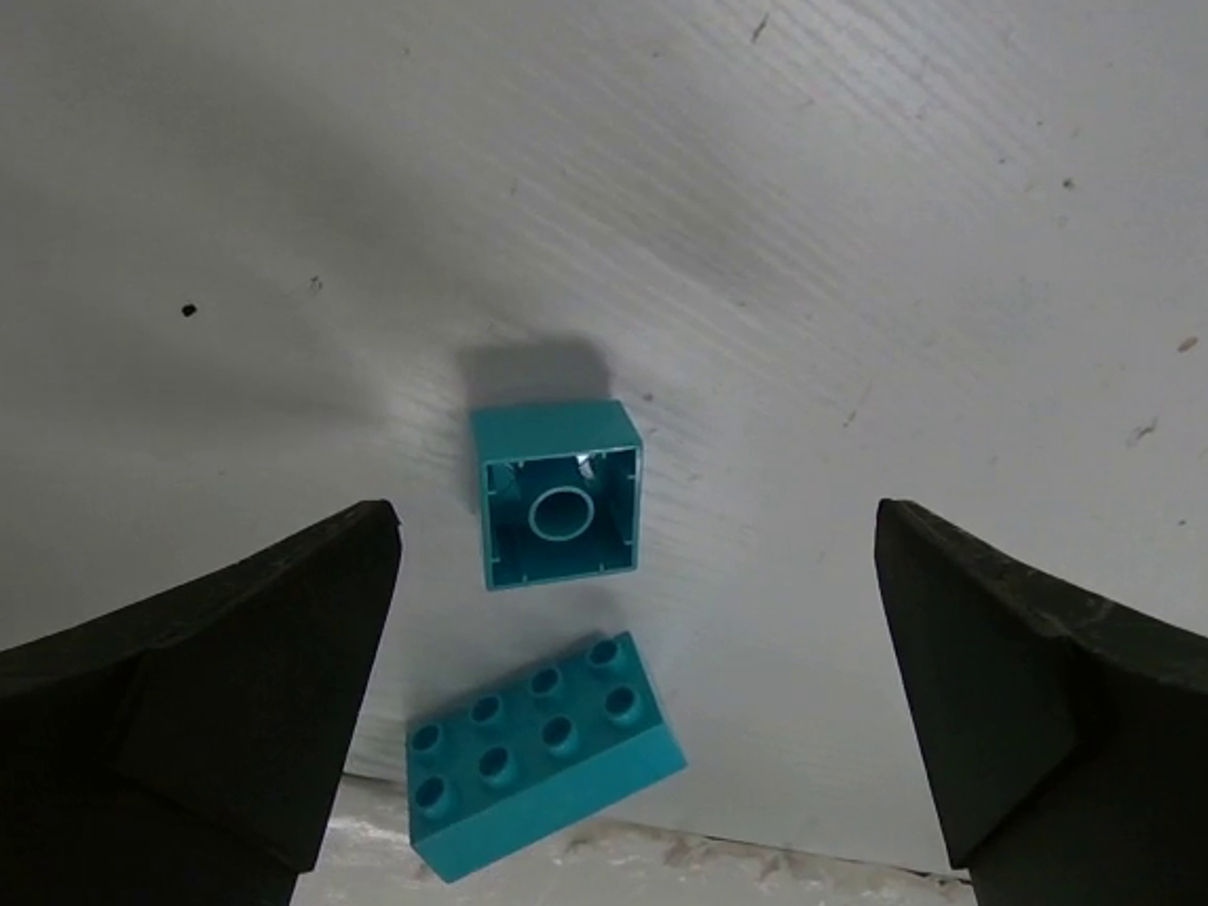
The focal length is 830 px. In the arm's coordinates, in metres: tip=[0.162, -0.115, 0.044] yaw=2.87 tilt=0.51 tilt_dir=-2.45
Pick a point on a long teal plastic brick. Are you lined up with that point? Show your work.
Long teal plastic brick: pixel (545, 752)
Where the gripper would land: (606, 470)
Offset right in the image ≈ -0.019 m
Offset up in the image ≈ -0.070 m
Image right, in the arm's axes = (cos(yaw), sin(yaw)) = (cos(2.87), sin(2.87)) = (-0.963, 0.268)
Image up, in the arm's axes = (-sin(yaw), cos(yaw)) = (-0.268, -0.963)
Move = offset right * image right + offset up * image up = -0.019 * (-0.963, 0.268) + (-0.070) * (-0.268, -0.963) = (0.037, 0.062) m
Goal = tip + move = (0.162, -0.115) + (0.037, 0.062) = (0.199, -0.053) m
Length of the move = sqrt(0.037^2 + 0.062^2) = 0.072 m
Lined up (within 0.02 m)? 0.072 >= 0.02, so no
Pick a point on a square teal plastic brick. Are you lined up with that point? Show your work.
Square teal plastic brick: pixel (556, 495)
Where the gripper would land: (606, 470)
Offset right in the image ≈ -0.010 m
Offset up in the image ≈ -0.007 m
Image right, in the arm's axes = (cos(yaw), sin(yaw)) = (cos(2.87), sin(2.87)) = (-0.963, 0.268)
Image up, in the arm's axes = (-sin(yaw), cos(yaw)) = (-0.268, -0.963)
Move = offset right * image right + offset up * image up = -0.010 * (-0.963, 0.268) + (-0.007) * (-0.268, -0.963) = (0.012, 0.004) m
Goal = tip + move = (0.162, -0.115) + (0.012, 0.004) = (0.174, -0.111) m
Length of the move = sqrt(0.012^2 + 0.004^2) = 0.013 m
Lined up (within 0.02 m)? 0.013 < 0.02, so yes
